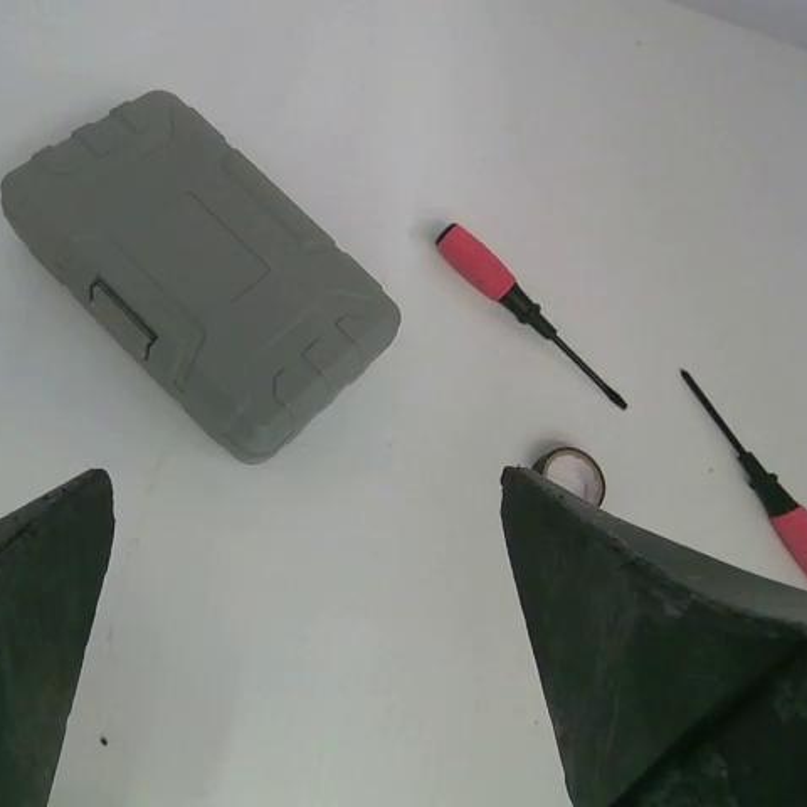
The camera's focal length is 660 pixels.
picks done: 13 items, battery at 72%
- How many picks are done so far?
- 13 items
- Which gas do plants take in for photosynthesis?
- Carbon dioxide
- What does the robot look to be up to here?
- Probably picking up or sorting tools
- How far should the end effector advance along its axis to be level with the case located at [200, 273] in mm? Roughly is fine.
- 183 mm
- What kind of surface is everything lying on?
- A plain white flat surface
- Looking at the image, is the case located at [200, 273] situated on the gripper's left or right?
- Left
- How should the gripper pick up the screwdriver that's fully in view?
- Grip it across the thick red handle, with the jaws closing on its sides.
